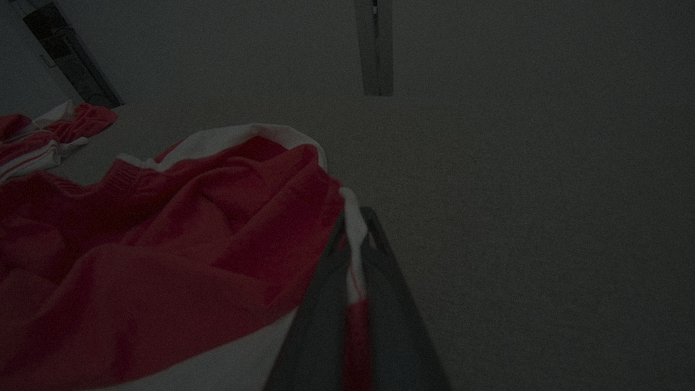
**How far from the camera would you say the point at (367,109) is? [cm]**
33

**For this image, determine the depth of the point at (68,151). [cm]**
36

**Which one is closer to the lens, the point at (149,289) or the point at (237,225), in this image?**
point at (149,289)

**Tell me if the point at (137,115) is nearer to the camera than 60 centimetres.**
yep

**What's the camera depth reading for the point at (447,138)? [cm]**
26

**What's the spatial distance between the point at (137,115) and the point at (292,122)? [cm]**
31

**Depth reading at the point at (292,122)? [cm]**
32

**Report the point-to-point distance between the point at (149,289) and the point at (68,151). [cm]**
40

